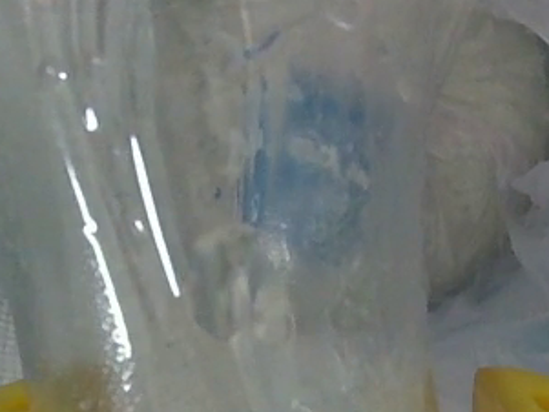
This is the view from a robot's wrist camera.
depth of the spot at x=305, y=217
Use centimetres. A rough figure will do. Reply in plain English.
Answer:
The range from the camera to the spot at x=305, y=217 is 8cm.
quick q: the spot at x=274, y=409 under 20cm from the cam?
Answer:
yes
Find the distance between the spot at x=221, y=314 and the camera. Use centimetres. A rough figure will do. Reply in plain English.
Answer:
The spot at x=221, y=314 sits 7cm from the camera.
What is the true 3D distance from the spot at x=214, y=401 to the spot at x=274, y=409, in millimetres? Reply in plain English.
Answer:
Measured point to point, the spot at x=214, y=401 and the spot at x=274, y=409 are 6mm apart.
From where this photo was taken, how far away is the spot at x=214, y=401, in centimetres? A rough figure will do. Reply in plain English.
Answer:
The distance from the camera to the spot at x=214, y=401 is 7cm.
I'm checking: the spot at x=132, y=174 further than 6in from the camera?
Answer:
no
